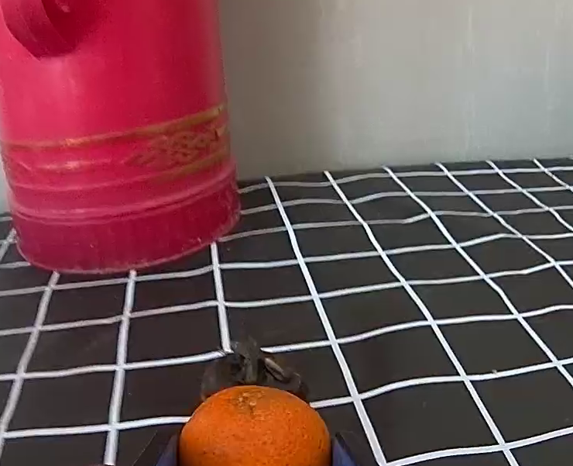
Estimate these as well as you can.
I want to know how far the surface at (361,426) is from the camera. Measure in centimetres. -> Around 19.2 cm.
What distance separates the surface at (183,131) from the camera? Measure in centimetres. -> The surface at (183,131) sits about 30.3 cm away.
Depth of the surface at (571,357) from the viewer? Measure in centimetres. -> It's 22.2 cm away.
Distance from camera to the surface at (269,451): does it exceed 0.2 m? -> No.
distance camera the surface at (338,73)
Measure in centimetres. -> Maybe 43.3 cm.
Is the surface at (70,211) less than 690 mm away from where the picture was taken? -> Yes.
